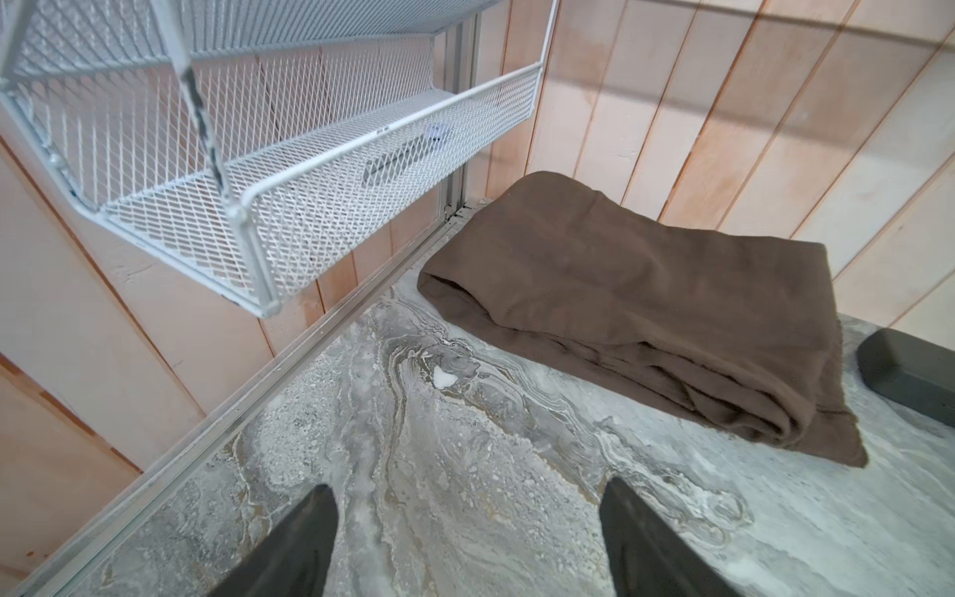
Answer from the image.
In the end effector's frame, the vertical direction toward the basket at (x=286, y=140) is up.
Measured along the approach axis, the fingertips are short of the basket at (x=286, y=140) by 0.198 meters.
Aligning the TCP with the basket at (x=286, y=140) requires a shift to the left.
